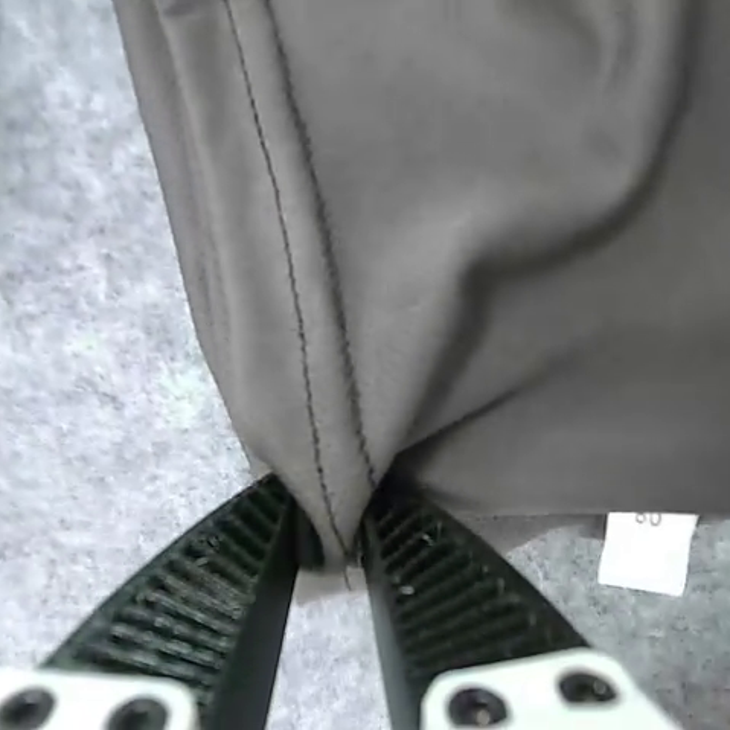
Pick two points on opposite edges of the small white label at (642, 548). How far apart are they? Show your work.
Physical size ≈ 1.9 cm
Opposite edges: (604, 542), (689, 557)
Size in the image = √((689 - 604)² + (557 - 542)²) = 86 px
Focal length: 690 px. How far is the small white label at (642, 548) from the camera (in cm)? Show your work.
Distance from the camera = focal length · physical size / size in the image = 690 · 1.9 / 86 = 15.2 cm
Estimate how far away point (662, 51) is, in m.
0.11
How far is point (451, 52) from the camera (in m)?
0.12
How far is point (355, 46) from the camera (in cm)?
11.7
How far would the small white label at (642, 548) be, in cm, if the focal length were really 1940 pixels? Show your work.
Distance from the camera = focal length · physical size / size in the image = 1940 · 1.9 / 86 = 42.9 cm
